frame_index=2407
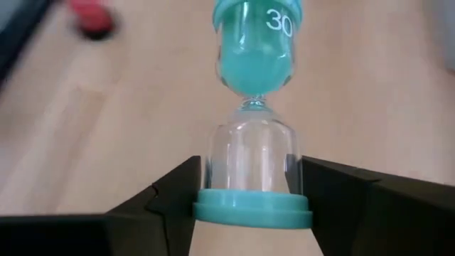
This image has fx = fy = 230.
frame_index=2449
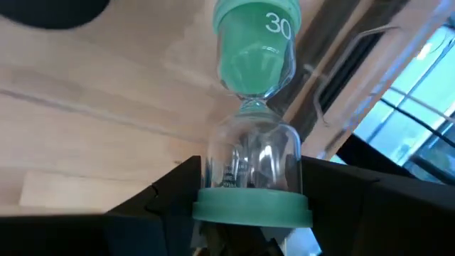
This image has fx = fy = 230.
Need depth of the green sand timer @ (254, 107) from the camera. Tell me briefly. Estimated at 0.094 m.
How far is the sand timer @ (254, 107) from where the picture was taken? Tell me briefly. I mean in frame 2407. About 0.095 m.
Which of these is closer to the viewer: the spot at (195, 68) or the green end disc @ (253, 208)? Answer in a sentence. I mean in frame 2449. The green end disc @ (253, 208) is closer to the camera.
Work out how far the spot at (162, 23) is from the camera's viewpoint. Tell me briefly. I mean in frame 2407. About 0.264 m.
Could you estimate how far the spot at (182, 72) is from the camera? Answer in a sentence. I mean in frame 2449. It's 0.209 m away.
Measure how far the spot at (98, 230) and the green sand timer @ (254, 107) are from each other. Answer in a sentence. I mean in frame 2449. My estimate is 0.071 m.
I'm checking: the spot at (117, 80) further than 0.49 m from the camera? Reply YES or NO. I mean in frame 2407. NO
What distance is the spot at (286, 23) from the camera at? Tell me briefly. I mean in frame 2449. Roughly 0.103 m.
